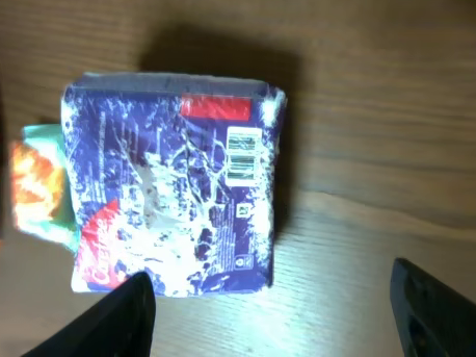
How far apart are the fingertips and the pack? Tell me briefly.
Looks like 10.7 centimeters.
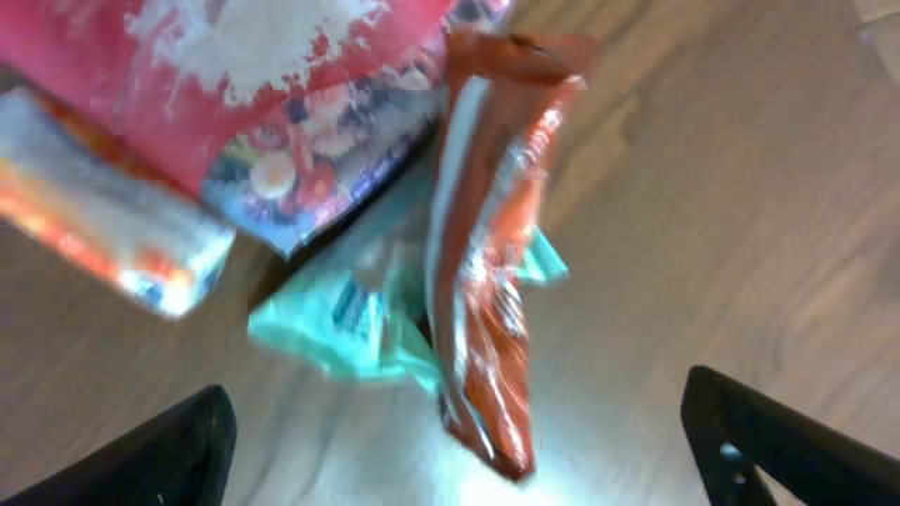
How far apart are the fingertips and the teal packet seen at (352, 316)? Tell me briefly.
Looks like 7.8 centimeters.
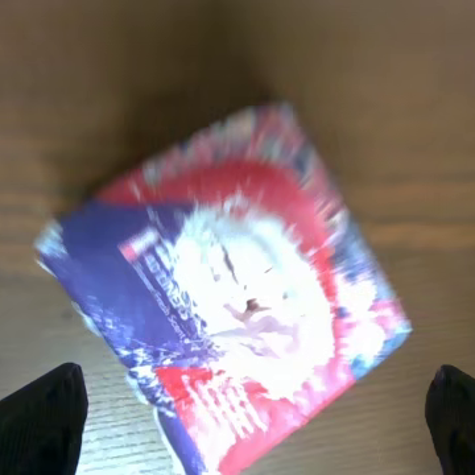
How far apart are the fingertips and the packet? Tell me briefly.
Looks like 7.1 centimeters.
